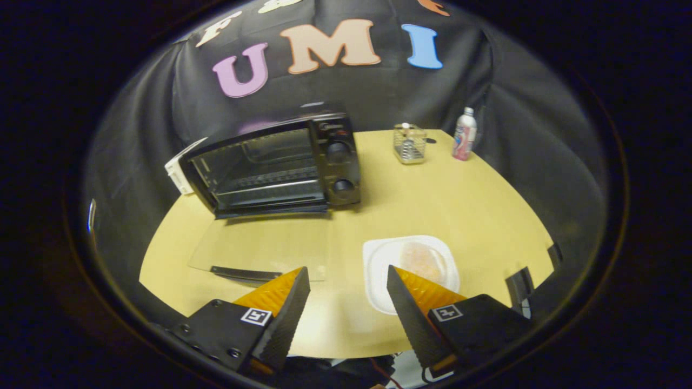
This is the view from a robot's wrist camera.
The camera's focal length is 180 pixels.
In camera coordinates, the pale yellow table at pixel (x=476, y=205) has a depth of 333 mm.
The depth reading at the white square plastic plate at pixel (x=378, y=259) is 263 mm.
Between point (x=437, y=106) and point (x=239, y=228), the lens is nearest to point (x=239, y=228).
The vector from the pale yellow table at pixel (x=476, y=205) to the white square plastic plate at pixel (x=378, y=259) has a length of 269 mm.
